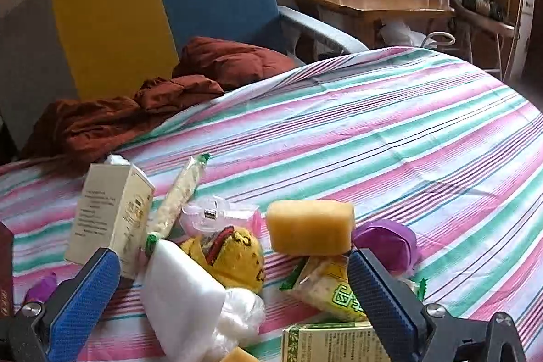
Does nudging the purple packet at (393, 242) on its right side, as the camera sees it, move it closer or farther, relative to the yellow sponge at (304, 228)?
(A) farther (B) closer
B
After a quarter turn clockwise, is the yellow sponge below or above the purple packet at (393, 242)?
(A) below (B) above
B
